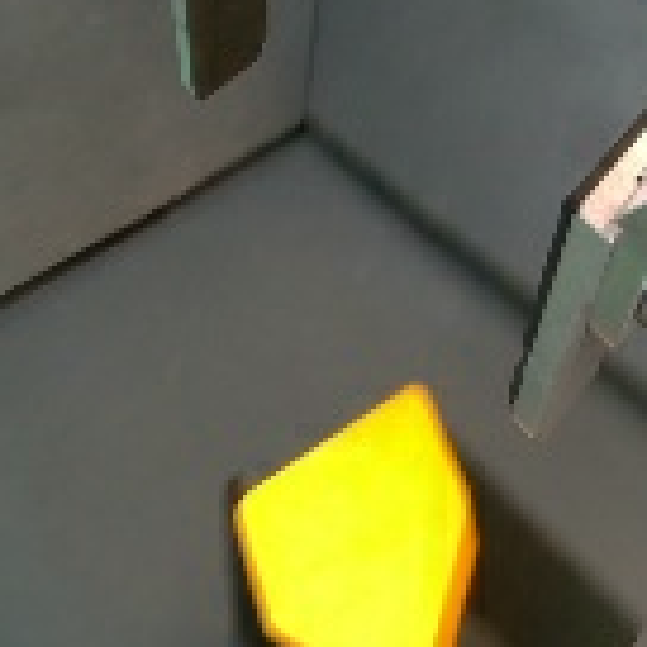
What's the straight distance from point (492,611) over to point (116,506)? Give it in m.
0.173

Estimate how far from the lens point (492,611) is. Give it in m.
0.308

Work out how far point (202,111) is from the camera's viewpoint. Give it in m.
0.487

How far from the camera would you say point (16,468) is? Give it in m.
0.354

For my depth test, please say which of point (116,506) and point (221,130) is the farther object.
point (221,130)

Estimate depth: point (368,587). Give it in m.
0.208

